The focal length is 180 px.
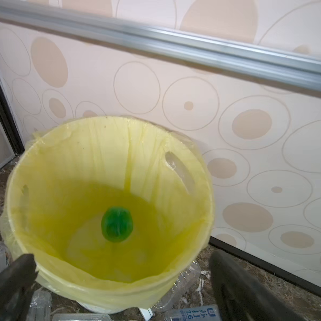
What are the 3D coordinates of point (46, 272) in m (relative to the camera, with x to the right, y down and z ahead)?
(-0.101, 0.094, 0.143)

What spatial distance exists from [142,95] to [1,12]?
33.0 centimetres

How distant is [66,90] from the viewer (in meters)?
0.41

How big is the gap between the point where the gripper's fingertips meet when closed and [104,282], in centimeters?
8.7

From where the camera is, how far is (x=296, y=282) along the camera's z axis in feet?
1.77

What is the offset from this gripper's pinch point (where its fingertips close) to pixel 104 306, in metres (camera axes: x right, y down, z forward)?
(-0.034, 0.085, 0.077)

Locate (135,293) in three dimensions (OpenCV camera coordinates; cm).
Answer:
(-2.3, 11.0, 15.8)

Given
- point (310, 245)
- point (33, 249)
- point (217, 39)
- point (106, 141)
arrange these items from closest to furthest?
point (33, 249)
point (217, 39)
point (106, 141)
point (310, 245)

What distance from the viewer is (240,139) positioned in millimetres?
385

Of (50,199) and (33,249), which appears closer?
(33,249)

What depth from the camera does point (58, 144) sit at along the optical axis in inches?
10.81

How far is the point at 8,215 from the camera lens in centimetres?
16.0

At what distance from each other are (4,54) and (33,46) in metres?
0.12

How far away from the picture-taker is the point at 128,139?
0.35 meters

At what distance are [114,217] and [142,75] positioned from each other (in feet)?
0.98

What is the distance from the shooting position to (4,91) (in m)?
0.47

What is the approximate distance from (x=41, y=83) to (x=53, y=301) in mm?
485

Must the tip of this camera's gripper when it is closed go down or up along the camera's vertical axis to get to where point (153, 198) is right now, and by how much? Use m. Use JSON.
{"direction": "down", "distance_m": 0.031}

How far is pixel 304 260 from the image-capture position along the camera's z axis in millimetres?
536

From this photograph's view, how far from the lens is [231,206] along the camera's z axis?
1.637 ft

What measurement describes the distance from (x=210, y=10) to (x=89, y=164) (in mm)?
318

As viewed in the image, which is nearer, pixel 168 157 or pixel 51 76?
pixel 168 157

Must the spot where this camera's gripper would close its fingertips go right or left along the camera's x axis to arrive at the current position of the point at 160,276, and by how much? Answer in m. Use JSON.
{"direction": "right", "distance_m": 0.020}

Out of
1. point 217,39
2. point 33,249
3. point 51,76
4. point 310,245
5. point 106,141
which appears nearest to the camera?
point 33,249

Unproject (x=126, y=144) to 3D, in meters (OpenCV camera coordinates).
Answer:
(-0.071, -0.029, 0.362)

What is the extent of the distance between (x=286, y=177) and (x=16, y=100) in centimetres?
71.6

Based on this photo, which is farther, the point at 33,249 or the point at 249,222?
the point at 249,222
